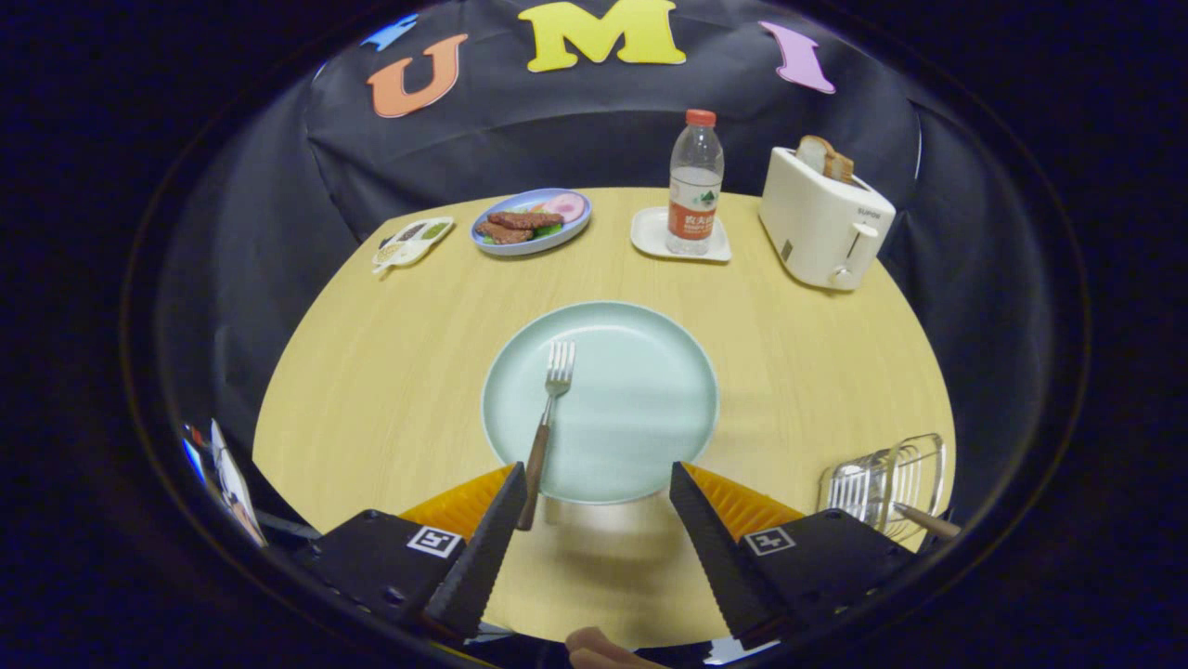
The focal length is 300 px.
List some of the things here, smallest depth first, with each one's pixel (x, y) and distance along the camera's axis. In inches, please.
- white toaster: [826, 232], 10.0 in
- plastic water bottle: [697, 157], 10.0 in
- light green plate: [642, 398], 10.4 in
- fork with brown handle: [560, 367], 11.3 in
- brown grilled meat: [500, 234], 16.3 in
- brown grilled meat: [512, 220], 16.7 in
- white square plate: [649, 233], 17.0 in
- blue oval plate: [523, 201], 19.8 in

